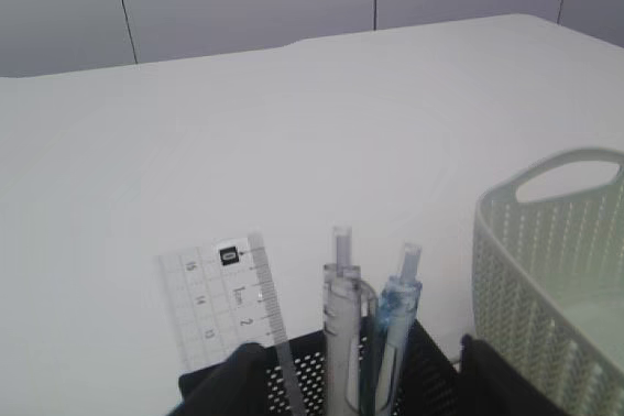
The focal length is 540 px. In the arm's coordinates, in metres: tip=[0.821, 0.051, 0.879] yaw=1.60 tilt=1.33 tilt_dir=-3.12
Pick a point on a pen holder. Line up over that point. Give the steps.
Pen holder: at (429, 375)
Spot straight below the gripper: below the image
Offset right in the image ≈ 0.021 m
Offset up in the image ≈ 0.029 m
Image right, in the arm's axes = (cos(yaw), sin(yaw)) = (cos(1.60), sin(1.60)) = (-0.029, 1.000)
Image up, in the arm's axes = (-sin(yaw), cos(yaw)) = (-1.000, -0.029)
Move = offset right · image right + offset up · image up = 0.021 · (-0.029, 1.000) + 0.029 · (-1.000, -0.029) = (-0.030, 0.020) m
New position = tip + move = (0.821, 0.051) + (-0.030, 0.020) = (0.791, 0.071) m
Length of the move = √((-0.030)² + 0.020²) = 0.036 m
Lined up already (within 0.02 m)? 0.036 ≥ 0.02, so no
